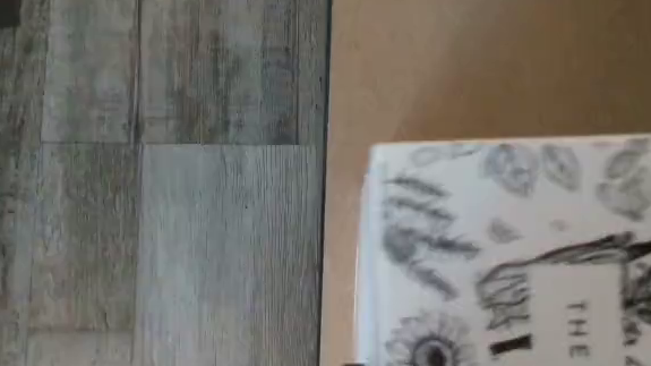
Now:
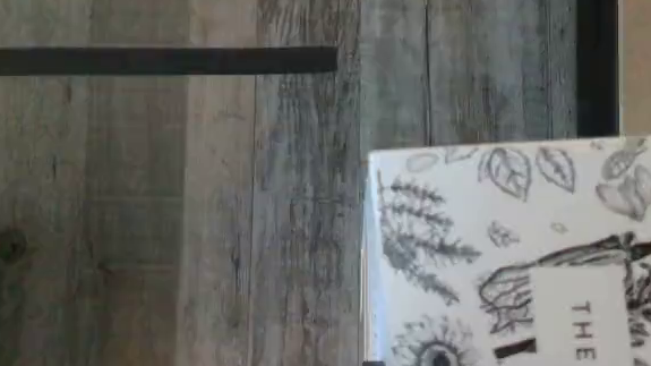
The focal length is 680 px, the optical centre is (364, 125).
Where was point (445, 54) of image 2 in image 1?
[163, 6]
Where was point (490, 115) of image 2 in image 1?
[219, 82]
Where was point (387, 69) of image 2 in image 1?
[85, 24]
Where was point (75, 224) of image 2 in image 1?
out of view
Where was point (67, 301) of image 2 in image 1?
out of view
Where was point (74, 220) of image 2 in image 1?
out of view
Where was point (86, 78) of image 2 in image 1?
out of view
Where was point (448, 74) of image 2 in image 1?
[166, 30]
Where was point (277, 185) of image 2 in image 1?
out of view
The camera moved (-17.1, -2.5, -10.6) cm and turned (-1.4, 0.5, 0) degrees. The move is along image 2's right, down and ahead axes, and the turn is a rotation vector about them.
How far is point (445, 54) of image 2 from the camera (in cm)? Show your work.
In image 1: (163, 6)
Lens distortion: small
With the camera's turn undone = (163, 6) rotated by (1.4, -0.5, 0) degrees = (156, -12)
Disparity in x = 156 − 445 = -289 px
Pixels from centre = 156 − 364 = -208 px
Depth = (focal length × move right − pixels from centre × move ahead) ÷ disparity = (680 × (-17.1) − (-208) × (-10.6)) ÷ (-289) = (-11628 − 2204.8) ÷ (-289) = -13832.8 ÷ (-289) = 47.9 cm
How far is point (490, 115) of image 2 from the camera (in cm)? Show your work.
In image 1: (219, 82)
Lens distortion: small
With the camera's turn undone = (219, 82) rotated by (1.4, -0.5, 0) degrees = (213, 65)
Disparity in x = 213 − 490 = -277 px
Pixels from centre = 213 − 364 = -151 px
Depth = (focal length × move right − pixels from centre × move ahead) ÷ disparity = (680 × (-17.1) − (-151) × (-10.6)) ÷ (-277) = (-11628 − 1600.6) ÷ (-277) = -13228.6 ÷ (-277) = 47.8 cm
